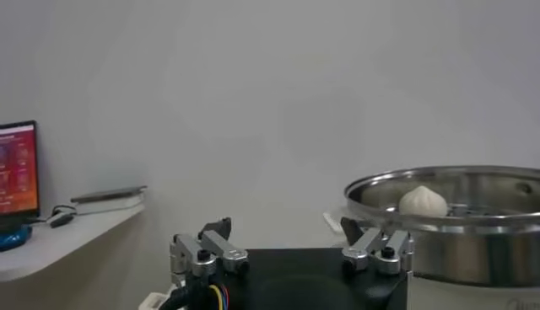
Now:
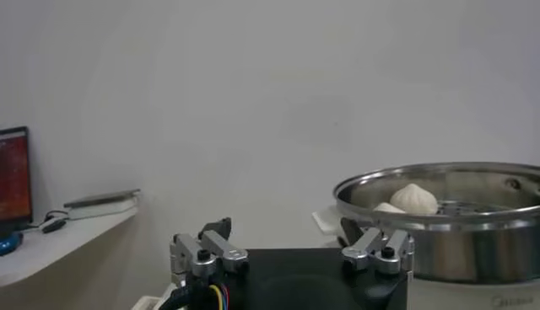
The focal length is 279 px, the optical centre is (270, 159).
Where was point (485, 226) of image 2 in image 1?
[499, 229]
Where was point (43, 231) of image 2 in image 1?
[51, 225]
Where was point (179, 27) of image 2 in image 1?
[189, 24]
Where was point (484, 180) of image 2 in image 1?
[494, 184]
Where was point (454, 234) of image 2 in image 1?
[468, 237]
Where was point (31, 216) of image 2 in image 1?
[38, 210]
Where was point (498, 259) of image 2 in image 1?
[513, 262]
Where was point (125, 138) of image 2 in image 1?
[133, 134]
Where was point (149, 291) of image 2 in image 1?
[156, 288]
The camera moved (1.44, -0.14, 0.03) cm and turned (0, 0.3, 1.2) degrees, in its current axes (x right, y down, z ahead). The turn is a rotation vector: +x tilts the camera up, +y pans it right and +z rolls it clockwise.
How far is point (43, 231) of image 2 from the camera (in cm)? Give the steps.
Same point in image 1: (51, 225)
Lens distortion: small
Without the rotation = (51, 225) rotated by (0, -0.3, -1.2) degrees = (50, 230)
Parallax in x = 50 - 43 = 7 px, too small to triangulate
Depth ~ 56.6 cm
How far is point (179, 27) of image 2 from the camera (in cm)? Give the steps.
Same point in image 1: (189, 24)
Lens distortion: small
Without the rotation = (189, 24) rotated by (0, -0.3, -1.2) degrees = (185, 26)
Parallax in x = 185 - 179 = 6 px, too small to triangulate
Depth ~ 66.4 cm
